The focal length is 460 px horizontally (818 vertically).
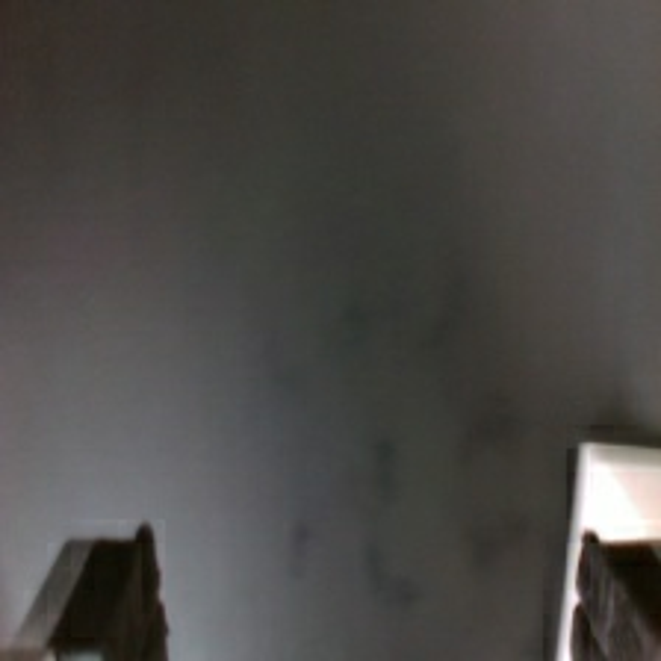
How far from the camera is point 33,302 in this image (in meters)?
0.168

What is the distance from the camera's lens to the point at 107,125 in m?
0.159

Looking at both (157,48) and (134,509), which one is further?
(134,509)

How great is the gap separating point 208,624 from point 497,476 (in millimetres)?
121

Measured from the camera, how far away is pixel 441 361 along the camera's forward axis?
0.177 m

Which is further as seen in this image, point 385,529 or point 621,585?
point 385,529

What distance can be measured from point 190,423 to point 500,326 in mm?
119

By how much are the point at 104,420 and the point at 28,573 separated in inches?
1.99

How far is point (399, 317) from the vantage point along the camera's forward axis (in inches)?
6.84

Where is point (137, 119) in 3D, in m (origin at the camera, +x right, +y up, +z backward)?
(-0.067, 0.039, -0.159)

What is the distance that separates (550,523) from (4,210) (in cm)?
21.5

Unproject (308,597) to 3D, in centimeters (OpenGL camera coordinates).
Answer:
(-1.1, -6.3, -19.0)

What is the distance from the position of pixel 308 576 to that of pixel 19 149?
137mm

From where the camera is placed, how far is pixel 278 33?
6.18 inches

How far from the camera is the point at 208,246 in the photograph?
0.167 m

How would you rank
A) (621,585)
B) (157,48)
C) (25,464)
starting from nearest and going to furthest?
1. (621,585)
2. (157,48)
3. (25,464)

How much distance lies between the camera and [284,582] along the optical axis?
7.44 inches

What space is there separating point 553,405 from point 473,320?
0.038 metres

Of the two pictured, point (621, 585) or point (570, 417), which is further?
point (570, 417)

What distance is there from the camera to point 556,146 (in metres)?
0.166

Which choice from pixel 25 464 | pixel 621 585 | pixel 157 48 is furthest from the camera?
pixel 25 464

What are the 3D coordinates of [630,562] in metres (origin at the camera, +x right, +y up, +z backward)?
(0.049, -0.022, -0.077)

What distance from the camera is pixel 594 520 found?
0.190m
